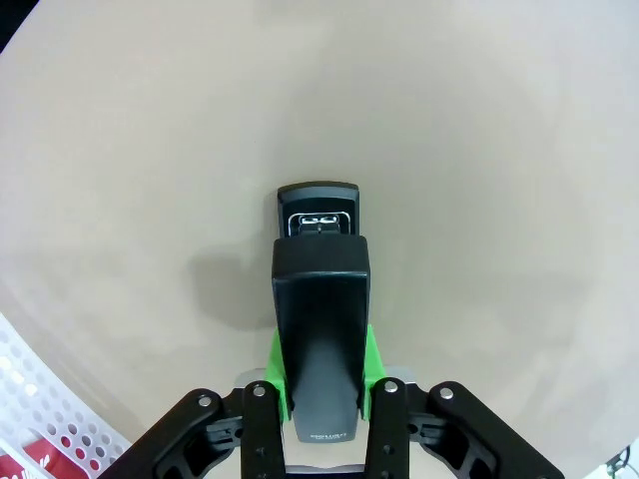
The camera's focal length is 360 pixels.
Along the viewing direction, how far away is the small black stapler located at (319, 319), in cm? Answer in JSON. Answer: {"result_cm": 10.2}
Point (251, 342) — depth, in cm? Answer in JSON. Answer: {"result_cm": 17.3}
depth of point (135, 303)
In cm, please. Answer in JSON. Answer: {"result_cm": 16.4}
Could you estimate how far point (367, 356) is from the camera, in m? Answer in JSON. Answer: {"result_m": 0.123}
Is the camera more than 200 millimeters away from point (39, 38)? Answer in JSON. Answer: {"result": false}
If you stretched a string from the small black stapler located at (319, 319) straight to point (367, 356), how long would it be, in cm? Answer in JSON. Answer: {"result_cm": 3.2}
